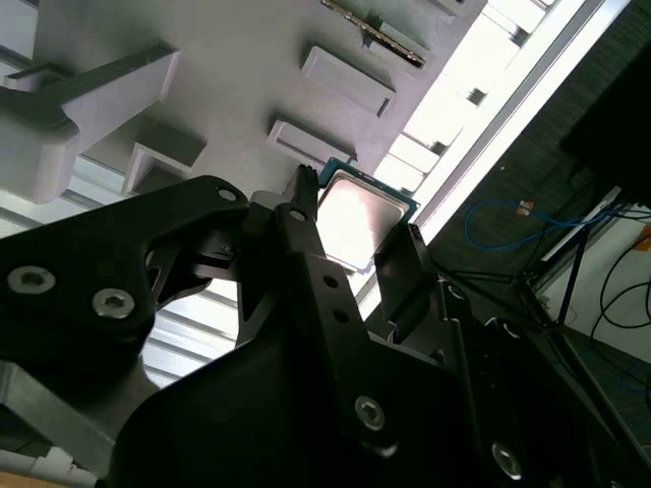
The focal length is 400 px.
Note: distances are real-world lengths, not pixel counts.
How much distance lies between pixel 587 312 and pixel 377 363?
5.011 feet

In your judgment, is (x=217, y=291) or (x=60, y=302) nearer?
(x=60, y=302)

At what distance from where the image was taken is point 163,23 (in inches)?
8.91

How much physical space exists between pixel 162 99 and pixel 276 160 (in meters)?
0.080

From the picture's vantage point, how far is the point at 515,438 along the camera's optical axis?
0.072m

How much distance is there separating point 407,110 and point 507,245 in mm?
1214

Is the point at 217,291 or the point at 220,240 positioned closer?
the point at 220,240

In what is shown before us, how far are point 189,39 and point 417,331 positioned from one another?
211mm

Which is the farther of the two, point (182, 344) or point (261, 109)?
point (182, 344)

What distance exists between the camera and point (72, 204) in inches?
11.71

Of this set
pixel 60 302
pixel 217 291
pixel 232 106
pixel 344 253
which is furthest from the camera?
pixel 217 291

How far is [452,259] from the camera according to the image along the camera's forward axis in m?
1.362

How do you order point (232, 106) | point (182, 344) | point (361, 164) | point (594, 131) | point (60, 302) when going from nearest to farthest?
point (60, 302) < point (232, 106) < point (361, 164) < point (182, 344) < point (594, 131)

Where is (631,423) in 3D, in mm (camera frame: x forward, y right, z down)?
(1849, 1423, 844)

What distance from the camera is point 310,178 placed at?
140 millimetres

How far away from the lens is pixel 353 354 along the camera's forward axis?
2.86 inches

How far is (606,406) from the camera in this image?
0.913 metres

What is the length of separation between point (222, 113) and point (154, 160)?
54mm

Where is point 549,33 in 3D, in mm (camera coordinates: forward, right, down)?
(236, 134, -124)

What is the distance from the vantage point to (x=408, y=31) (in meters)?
0.228

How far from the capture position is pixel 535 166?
117.2 centimetres

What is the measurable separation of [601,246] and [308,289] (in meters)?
1.359

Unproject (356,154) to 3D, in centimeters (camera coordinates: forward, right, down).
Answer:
(26.9, 2.1, -5.9)
